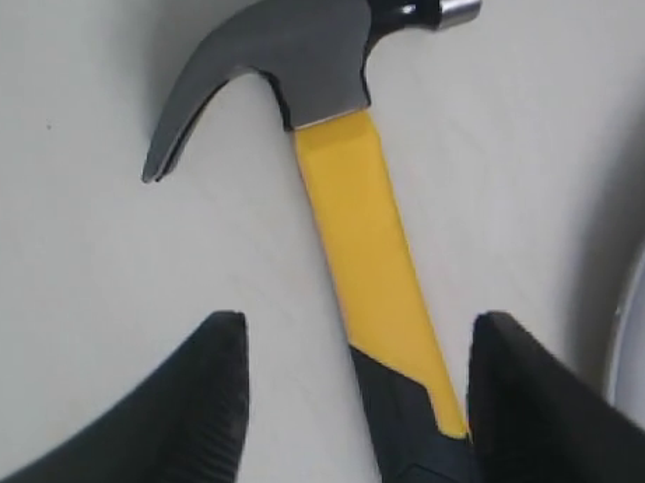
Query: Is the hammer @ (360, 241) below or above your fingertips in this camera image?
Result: The hammer @ (360, 241) appears above the fingertips in the camera image.
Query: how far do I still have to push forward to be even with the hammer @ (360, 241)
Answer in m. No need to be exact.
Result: The forward offset of the hammer @ (360, 241) from the gripper's fingertips along the gripper's pointing direction is 0.08 m.
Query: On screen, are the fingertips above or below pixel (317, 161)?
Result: The fingertips appear below pixel (317, 161) in the picture.
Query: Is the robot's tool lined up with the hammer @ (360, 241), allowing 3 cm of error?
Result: Yep.
